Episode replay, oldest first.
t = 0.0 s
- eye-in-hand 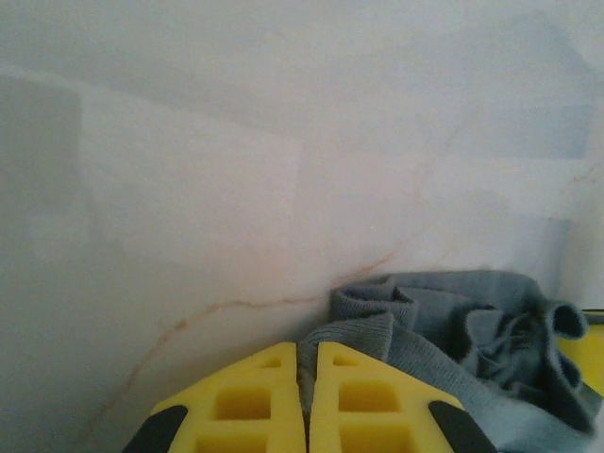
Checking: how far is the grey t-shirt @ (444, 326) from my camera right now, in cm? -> 13.7 centimeters
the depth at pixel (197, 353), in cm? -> 8.0 centimeters
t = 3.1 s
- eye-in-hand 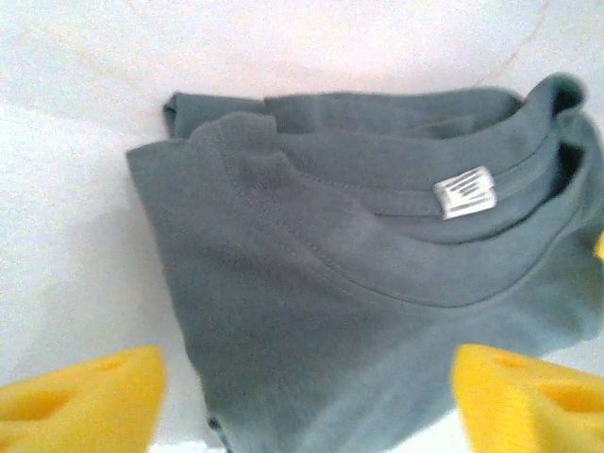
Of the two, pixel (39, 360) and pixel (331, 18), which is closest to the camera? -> pixel (39, 360)
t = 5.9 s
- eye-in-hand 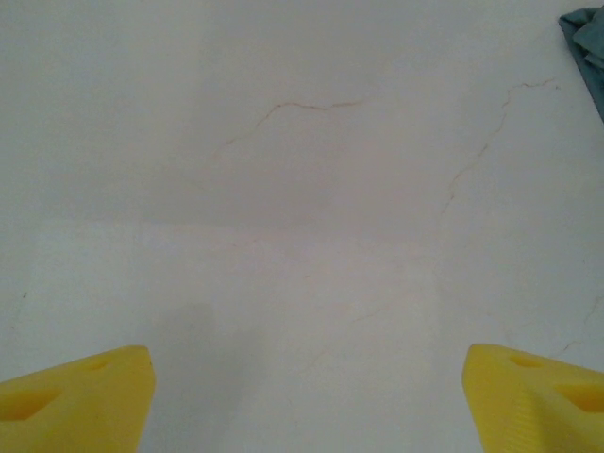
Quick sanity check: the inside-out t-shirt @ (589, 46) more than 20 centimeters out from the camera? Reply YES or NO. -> YES
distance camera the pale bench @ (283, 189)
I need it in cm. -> 26.3 centimeters
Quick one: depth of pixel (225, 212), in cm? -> 24.8 centimeters
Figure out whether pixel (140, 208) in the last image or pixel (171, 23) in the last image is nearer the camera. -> pixel (140, 208) in the last image
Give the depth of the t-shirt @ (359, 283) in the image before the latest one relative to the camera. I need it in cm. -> 14.1 centimeters
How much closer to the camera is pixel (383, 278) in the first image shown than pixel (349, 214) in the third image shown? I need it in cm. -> 15.4 centimeters
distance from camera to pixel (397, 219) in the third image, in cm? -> 28.3 centimeters
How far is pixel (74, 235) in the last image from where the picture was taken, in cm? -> 21.9 centimeters
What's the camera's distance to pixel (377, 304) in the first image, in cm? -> 10.7 centimeters
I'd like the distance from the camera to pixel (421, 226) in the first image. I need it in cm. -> 12.8 centimeters
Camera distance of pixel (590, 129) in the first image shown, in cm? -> 23.5 centimeters
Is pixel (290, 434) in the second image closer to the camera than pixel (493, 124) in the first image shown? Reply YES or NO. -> YES
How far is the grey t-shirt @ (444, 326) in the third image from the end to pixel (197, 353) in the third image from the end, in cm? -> 9.5 centimeters
